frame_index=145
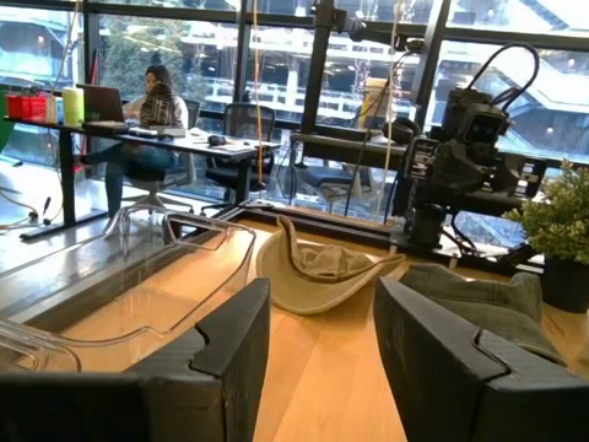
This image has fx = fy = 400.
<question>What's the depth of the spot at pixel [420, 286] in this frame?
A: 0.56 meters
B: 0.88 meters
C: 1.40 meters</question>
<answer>A</answer>
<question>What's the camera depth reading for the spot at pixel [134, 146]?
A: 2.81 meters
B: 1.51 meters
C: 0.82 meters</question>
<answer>A</answer>
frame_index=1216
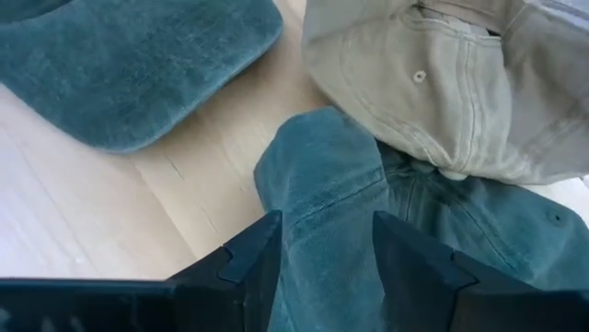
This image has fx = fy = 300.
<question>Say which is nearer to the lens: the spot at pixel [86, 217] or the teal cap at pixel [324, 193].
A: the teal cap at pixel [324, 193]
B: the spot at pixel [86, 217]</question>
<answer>A</answer>
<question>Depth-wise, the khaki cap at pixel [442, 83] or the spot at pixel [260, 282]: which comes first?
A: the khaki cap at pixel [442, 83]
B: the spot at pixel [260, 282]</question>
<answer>B</answer>
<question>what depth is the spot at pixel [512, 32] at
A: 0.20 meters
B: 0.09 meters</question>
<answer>A</answer>
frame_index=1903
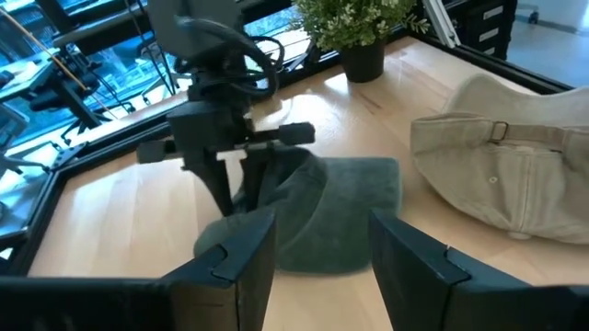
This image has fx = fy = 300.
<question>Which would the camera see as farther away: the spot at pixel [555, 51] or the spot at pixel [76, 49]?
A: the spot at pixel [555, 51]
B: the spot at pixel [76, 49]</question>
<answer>A</answer>
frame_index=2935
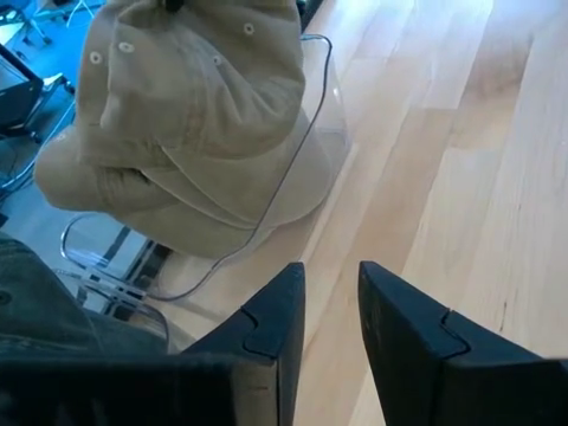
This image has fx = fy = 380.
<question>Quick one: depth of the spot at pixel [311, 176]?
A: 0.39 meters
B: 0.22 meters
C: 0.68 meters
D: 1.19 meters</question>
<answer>A</answer>
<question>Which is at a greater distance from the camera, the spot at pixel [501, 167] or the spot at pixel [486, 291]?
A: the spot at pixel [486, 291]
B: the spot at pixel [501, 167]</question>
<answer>B</answer>
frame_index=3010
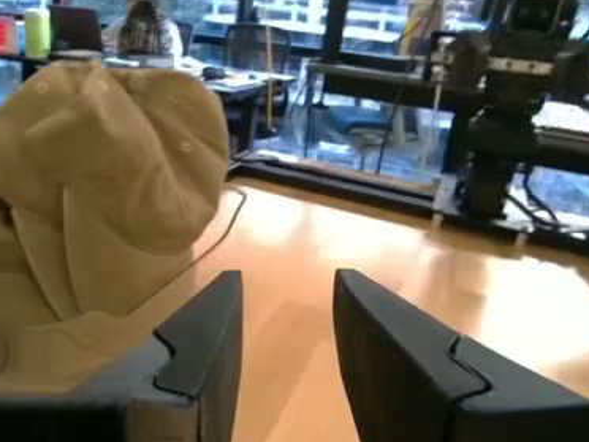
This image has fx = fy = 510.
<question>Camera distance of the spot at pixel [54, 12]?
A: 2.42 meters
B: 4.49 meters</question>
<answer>A</answer>
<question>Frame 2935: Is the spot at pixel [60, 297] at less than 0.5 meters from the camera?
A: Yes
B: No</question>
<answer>A</answer>
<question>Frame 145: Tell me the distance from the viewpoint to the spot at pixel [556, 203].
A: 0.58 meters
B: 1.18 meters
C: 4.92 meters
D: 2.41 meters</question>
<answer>A</answer>
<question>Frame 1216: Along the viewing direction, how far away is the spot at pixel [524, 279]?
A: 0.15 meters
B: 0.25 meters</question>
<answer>A</answer>
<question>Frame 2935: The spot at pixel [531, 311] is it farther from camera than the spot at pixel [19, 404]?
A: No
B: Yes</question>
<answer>B</answer>
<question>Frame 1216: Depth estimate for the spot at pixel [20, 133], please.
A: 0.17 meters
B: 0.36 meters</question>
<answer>A</answer>
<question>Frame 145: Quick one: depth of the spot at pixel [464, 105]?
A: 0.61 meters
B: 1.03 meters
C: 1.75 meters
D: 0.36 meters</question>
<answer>A</answer>
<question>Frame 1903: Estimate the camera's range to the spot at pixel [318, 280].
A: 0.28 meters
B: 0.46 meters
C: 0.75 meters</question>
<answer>A</answer>
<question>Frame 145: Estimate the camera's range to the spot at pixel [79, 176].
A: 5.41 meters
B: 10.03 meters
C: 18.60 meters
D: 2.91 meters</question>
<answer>D</answer>
